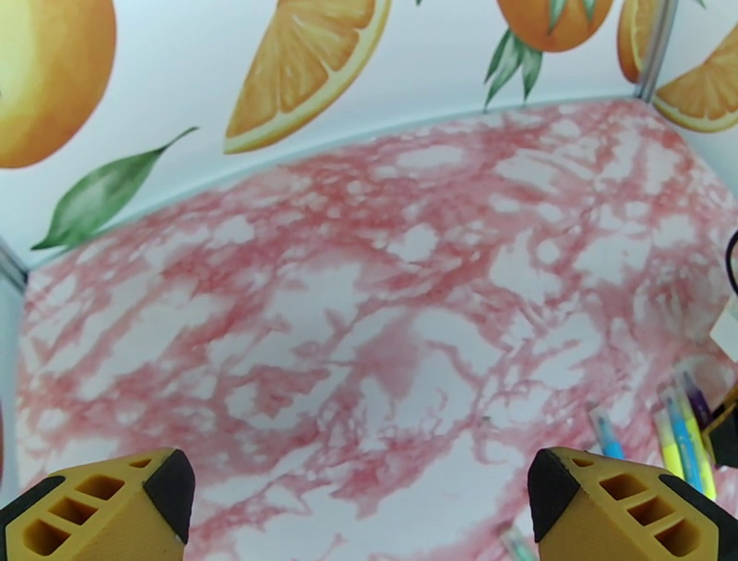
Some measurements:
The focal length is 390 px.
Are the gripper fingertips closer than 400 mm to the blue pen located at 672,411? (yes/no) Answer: Yes.
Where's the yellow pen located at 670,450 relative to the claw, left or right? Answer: right
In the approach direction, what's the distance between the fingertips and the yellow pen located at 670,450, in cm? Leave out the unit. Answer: 7.8
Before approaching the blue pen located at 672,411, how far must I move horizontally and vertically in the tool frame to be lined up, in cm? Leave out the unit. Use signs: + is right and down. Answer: [28.1, 13.0]
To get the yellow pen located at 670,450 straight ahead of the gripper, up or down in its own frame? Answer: down
